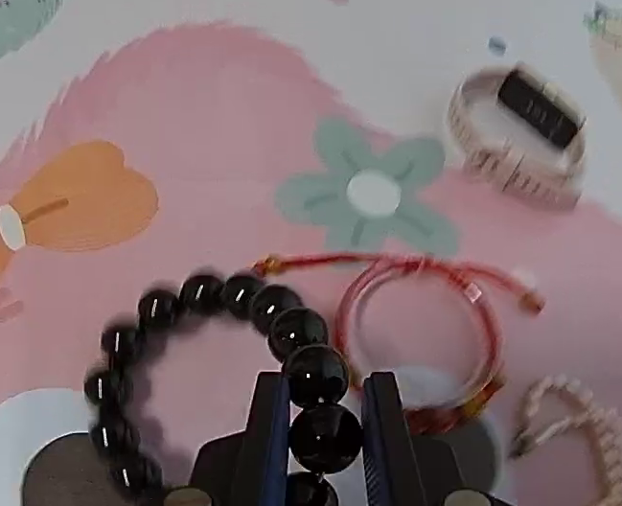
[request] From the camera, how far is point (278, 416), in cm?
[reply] It's roughly 10.1cm from the lens.
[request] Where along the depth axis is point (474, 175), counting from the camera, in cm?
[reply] Roughly 24.5cm.
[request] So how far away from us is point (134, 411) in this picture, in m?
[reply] That's 0.173m.
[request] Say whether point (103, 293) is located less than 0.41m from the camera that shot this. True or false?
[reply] true
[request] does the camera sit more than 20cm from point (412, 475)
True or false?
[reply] false
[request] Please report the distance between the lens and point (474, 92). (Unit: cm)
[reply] The depth is 26.3cm.
